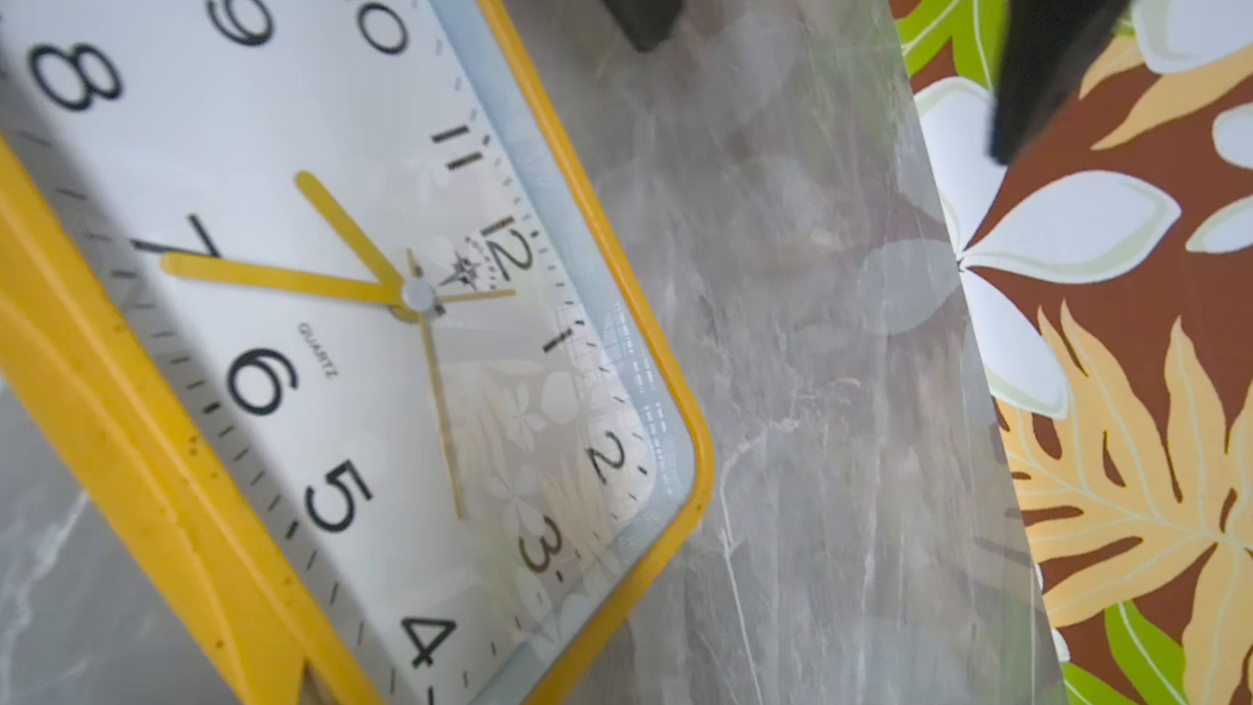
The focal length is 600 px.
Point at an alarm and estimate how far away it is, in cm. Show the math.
Position in the image: (235, 190)
Edge pixels: (37, 421), (530, 63)
Span in pixels = √((530 - 37)² + (421 - 63)²) = 609 px
Actual span ≈ 12.1 cm
Depth = focal length × actual span / span in pixels = 600 × 12.1 / 609 = 11.9 cm
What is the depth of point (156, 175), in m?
0.106
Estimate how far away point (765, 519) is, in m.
0.226
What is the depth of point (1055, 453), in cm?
41.3
